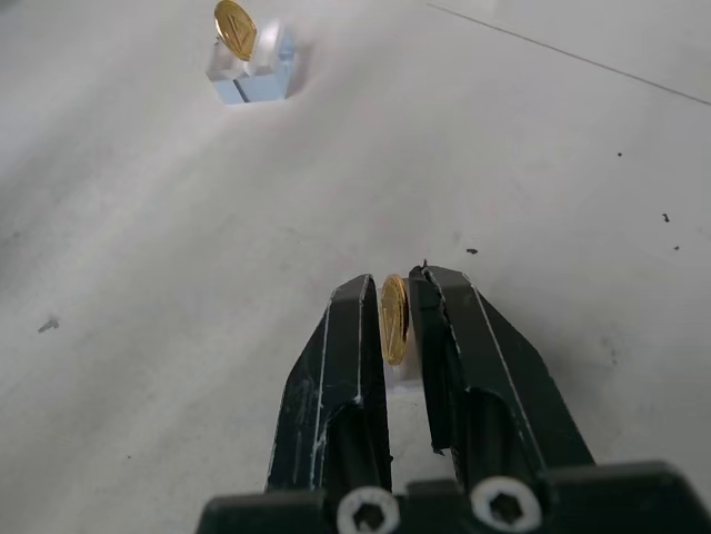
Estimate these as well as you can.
Query: How much distance lies between the point at (36, 387) and the point at (483, 213), point to point, in mm?
Result: 168 millimeters
Query: Estimate, in the real 3D scene, the distance from the point at (169, 347) to the point at (569, 272). (in mm)
Result: 135 millimeters
Query: I want to know how far the point at (604, 237) is from the camera. (in mm)
Result: 143 millimeters
Query: From where this photo was taken, how far away is the point at (642, 361), in mm?
Result: 122 millimeters
Query: From the camera, how far is the point at (569, 272), in mm?
Result: 139 millimeters
Query: The point at (483, 213) — depth, in mm?
Result: 154 millimeters
Query: From the viewpoint of this shot, is the point at (267, 305) under 120 millimeters away?
Result: no
